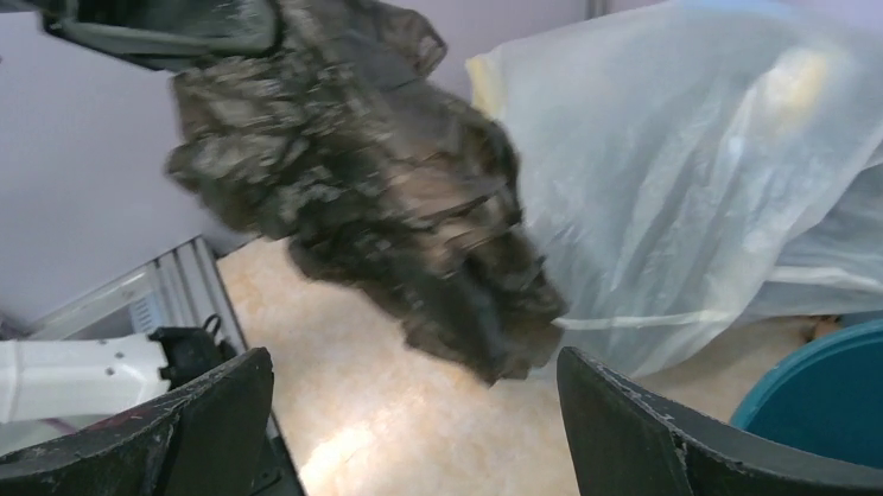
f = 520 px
### Approach-axis distance from fingertips to the teal trash bin near (837, 404), please.
About 6.4 cm, forward only.

### Approach-axis distance from fingertips to the dark trash bag near (341, 160), please.
About 5.9 cm, forward only.

### How much do the fingers need to go left or right to get in line with the teal trash bin near (837, 404)?
That's 25.4 cm to the right.

### Checking alignment with the dark trash bag near (341, 160): does the arm go left or right?
Looks like left.

